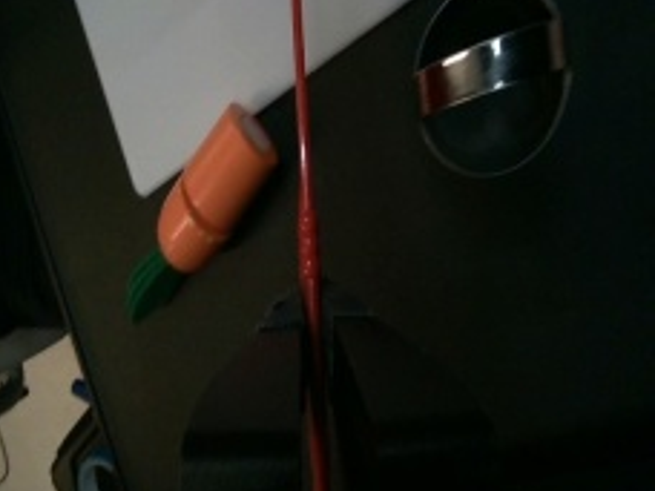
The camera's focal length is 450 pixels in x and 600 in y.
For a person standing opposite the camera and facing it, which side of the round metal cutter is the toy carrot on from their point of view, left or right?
right
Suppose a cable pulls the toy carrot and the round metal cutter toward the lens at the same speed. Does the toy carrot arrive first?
no
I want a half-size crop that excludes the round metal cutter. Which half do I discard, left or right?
right
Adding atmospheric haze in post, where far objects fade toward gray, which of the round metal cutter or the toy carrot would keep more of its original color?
the round metal cutter
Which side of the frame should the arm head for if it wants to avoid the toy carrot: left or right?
right
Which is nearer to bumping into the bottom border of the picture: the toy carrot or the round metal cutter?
the toy carrot
